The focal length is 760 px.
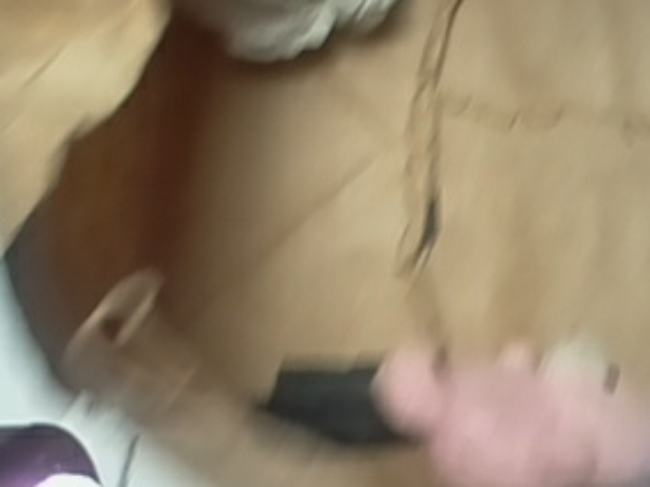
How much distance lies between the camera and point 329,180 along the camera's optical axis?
23.0 centimetres

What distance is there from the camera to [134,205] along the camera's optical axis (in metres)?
0.234

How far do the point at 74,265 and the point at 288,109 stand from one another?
134mm

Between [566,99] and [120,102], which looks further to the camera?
[566,99]

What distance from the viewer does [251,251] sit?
0.758 feet

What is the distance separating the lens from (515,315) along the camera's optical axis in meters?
0.224

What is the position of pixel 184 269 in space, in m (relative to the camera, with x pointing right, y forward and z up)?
(-0.043, 0.233, -0.008)

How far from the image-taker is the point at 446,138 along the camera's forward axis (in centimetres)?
22.9

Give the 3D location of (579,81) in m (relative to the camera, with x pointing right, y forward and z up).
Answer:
(0.078, 0.228, 0.050)

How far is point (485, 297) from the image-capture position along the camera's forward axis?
0.738ft

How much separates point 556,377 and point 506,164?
67mm

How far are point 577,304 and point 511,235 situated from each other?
0.094 feet

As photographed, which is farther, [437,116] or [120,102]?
[437,116]

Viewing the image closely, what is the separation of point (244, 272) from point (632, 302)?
0.117 m

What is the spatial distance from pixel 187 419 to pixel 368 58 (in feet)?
0.500

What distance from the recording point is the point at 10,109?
11.9 cm

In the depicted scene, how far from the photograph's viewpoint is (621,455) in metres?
0.189

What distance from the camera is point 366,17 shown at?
21.4cm

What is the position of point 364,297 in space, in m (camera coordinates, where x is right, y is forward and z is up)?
(0.011, 0.226, -0.016)

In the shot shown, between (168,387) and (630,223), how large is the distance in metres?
0.165

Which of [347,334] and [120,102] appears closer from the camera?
[120,102]
